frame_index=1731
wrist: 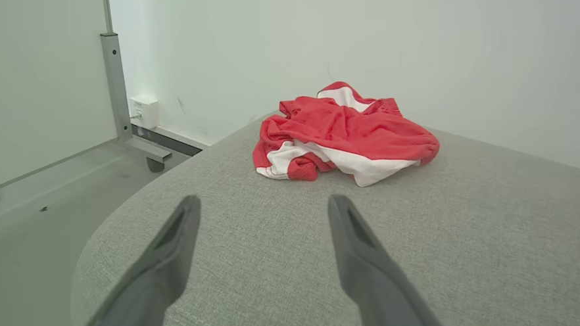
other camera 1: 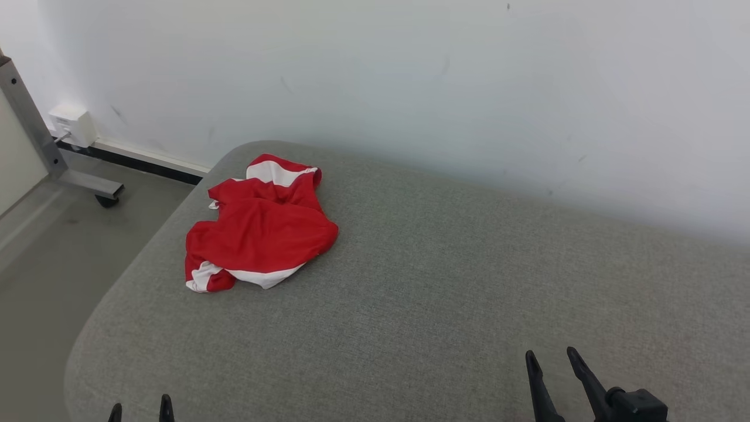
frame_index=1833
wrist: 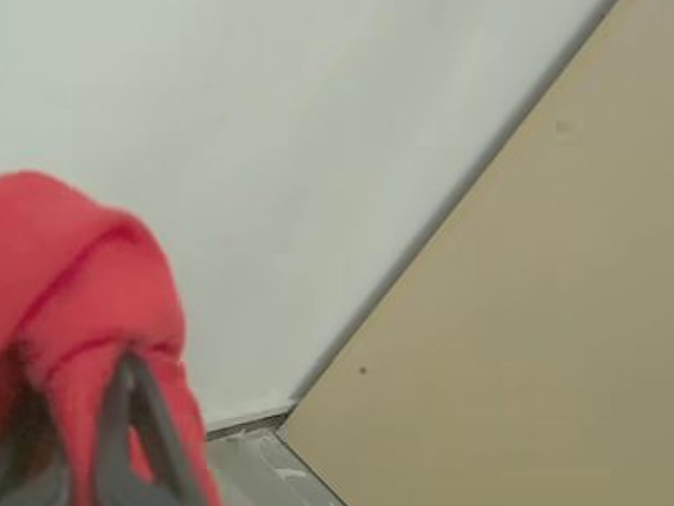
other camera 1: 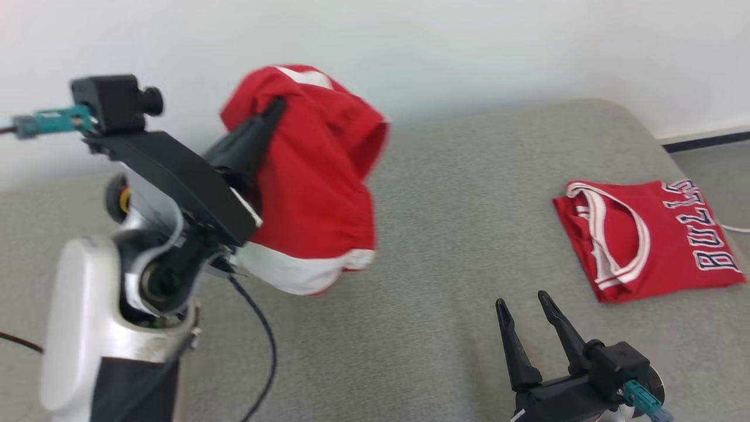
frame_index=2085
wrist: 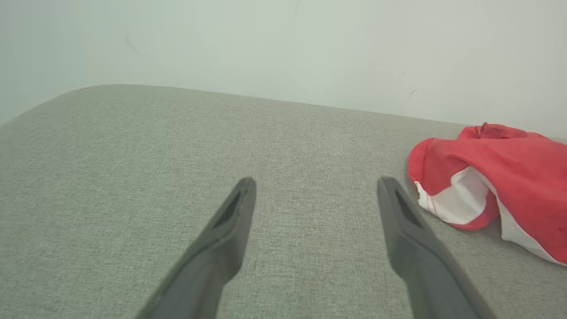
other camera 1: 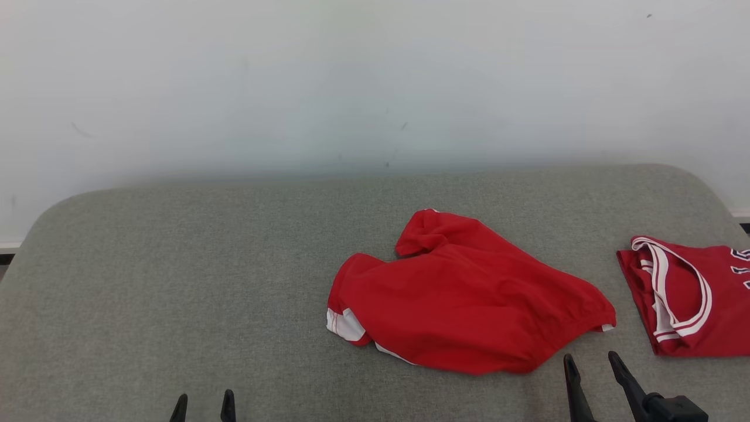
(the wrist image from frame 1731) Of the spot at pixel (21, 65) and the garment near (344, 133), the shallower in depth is the garment near (344, 133).
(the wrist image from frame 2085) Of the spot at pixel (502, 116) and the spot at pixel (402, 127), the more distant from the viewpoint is the spot at pixel (502, 116).
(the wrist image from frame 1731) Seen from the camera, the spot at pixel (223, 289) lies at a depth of 226 mm.
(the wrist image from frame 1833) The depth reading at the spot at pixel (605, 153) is 1104 mm.
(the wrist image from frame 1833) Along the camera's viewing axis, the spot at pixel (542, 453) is 1096 mm out.
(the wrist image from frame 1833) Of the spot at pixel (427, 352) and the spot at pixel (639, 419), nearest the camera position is the spot at pixel (639, 419).
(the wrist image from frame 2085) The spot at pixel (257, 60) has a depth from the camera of 630 mm.
